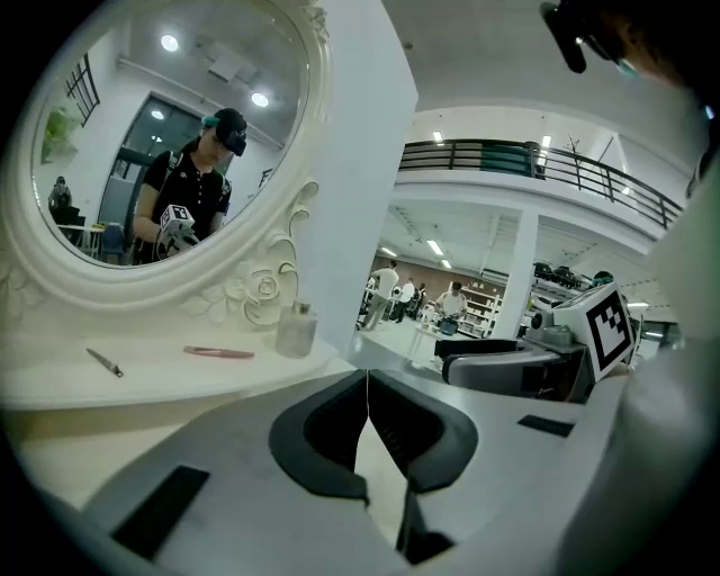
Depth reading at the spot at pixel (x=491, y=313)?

3.90 metres

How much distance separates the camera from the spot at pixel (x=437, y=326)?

2.56 metres

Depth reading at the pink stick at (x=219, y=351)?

0.20 metres

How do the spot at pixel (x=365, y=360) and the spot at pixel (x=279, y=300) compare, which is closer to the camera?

the spot at pixel (x=279, y=300)

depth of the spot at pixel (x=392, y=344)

2.93 metres

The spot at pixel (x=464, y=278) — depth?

4.32 metres

